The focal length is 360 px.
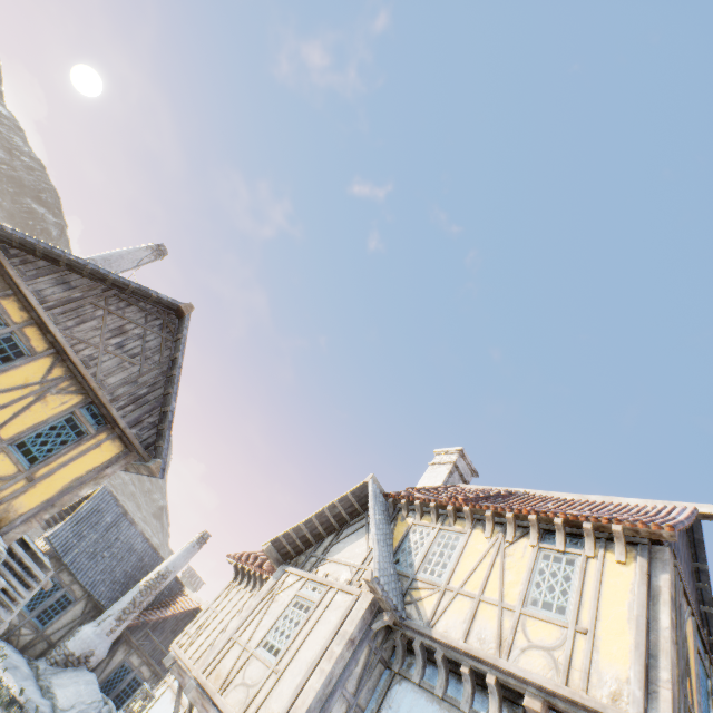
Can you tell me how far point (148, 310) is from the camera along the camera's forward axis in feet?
33.0

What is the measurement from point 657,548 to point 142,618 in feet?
69.5

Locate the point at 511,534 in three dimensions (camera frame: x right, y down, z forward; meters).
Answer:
(3.44, 3.94, 7.90)

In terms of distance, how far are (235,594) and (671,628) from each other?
12283mm

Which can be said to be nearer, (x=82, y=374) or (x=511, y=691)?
(x=511, y=691)

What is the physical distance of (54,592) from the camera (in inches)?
627

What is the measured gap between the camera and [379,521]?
9.30 m

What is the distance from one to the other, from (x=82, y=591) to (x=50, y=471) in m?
13.0

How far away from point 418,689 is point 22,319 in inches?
458

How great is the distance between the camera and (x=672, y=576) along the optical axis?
6125mm

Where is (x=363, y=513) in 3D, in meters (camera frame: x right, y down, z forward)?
(0.22, 4.81, 10.95)

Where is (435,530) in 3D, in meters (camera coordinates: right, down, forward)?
(2.01, 4.46, 9.12)

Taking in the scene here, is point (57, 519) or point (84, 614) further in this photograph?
point (57, 519)

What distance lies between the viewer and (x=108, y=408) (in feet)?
29.5

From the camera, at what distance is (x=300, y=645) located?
7422 mm

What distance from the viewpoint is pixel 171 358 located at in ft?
33.3

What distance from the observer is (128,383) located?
941cm

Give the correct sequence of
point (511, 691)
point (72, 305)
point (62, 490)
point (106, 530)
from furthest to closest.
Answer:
point (106, 530)
point (72, 305)
point (62, 490)
point (511, 691)

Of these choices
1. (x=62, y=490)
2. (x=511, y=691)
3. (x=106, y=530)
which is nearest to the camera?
(x=511, y=691)

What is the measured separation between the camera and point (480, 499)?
960 cm

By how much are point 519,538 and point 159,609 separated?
1958cm

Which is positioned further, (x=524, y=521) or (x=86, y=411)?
(x=86, y=411)

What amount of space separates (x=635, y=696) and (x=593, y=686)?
506 millimetres
